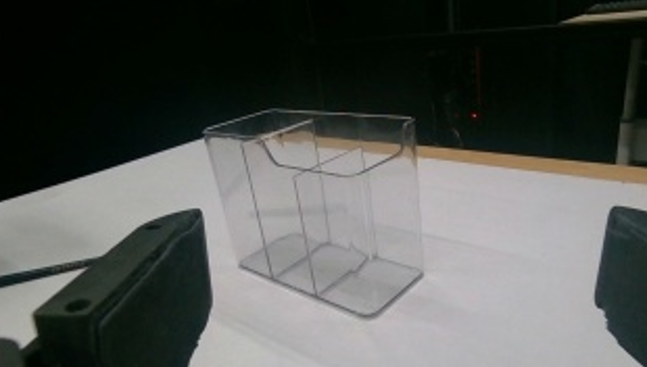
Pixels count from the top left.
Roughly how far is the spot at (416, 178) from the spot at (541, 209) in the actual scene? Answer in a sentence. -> The straight-line distance between the spot at (416, 178) and the spot at (541, 209) is 148 millimetres.
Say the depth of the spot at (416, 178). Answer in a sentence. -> As far as I can tell, the spot at (416, 178) is 258 millimetres from the camera.
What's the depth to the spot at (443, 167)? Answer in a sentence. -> Looking through the camera, the spot at (443, 167) is about 468 millimetres away.
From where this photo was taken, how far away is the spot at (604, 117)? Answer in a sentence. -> The spot at (604, 117) has a depth from the camera of 1652 millimetres.
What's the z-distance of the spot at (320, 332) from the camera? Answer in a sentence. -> Seen from the camera, the spot at (320, 332) lies at a depth of 249 millimetres.
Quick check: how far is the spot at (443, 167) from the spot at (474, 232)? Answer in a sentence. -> The direct distance between the spot at (443, 167) and the spot at (474, 232) works out to 151 millimetres.
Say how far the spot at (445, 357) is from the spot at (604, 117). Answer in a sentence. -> As the crow flies, the spot at (445, 357) to the spot at (604, 117) is 1791 millimetres.
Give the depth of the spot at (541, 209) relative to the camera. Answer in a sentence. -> The range from the camera to the spot at (541, 209) is 344 millimetres.
